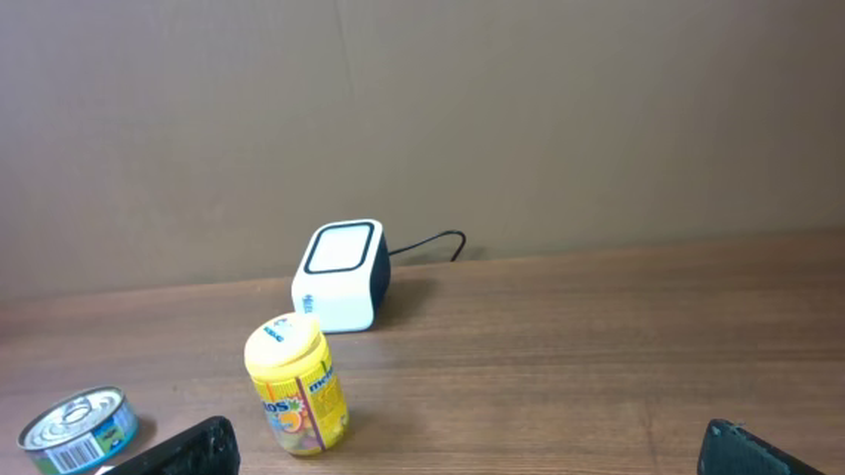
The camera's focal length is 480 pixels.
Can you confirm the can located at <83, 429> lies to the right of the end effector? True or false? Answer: false
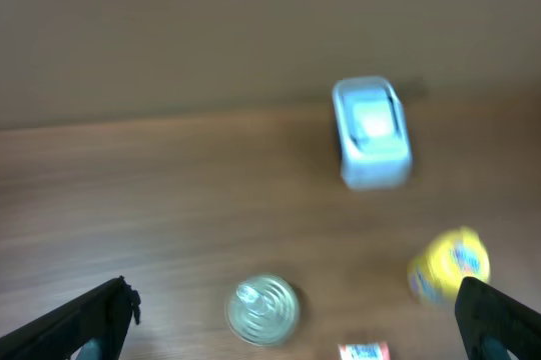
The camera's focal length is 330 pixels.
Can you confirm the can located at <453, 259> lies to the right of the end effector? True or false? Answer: true
